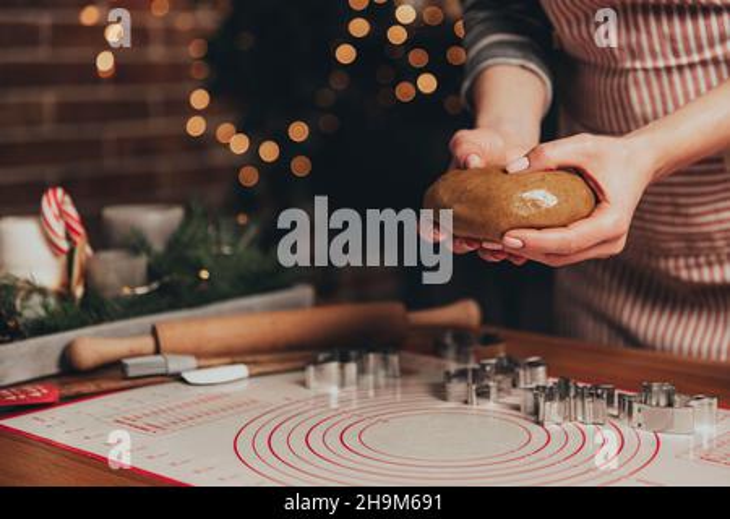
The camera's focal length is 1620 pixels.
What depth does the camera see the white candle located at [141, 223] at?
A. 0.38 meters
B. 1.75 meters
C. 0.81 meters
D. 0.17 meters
B
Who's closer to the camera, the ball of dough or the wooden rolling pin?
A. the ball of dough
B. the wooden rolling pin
A
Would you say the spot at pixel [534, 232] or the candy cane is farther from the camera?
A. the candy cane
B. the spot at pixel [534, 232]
A
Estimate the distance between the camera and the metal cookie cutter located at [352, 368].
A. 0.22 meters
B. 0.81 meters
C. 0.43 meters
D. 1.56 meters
D
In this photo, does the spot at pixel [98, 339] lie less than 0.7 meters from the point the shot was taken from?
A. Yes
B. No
B
